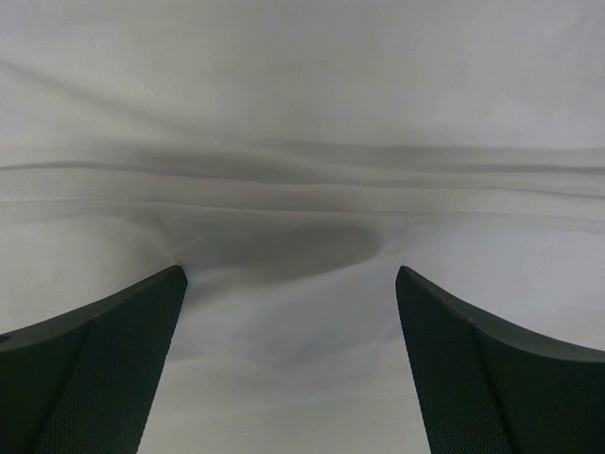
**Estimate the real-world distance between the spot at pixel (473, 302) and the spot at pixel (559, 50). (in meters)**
0.118 m

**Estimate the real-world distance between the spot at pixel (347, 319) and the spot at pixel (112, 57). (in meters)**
0.140 m

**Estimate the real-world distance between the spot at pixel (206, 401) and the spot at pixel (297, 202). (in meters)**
0.103 m

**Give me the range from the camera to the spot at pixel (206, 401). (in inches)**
6.8 in

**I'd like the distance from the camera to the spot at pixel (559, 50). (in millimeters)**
154 mm

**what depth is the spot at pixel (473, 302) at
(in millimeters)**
186 mm

